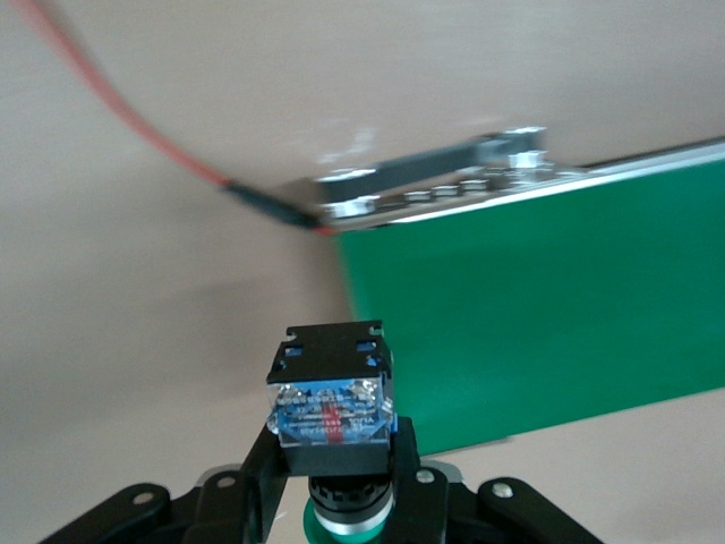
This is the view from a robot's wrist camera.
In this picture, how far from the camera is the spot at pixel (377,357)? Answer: Somewhere near 0.14 m.
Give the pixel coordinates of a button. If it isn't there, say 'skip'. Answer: (330,415)
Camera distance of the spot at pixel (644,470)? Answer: It's 0.40 m away.
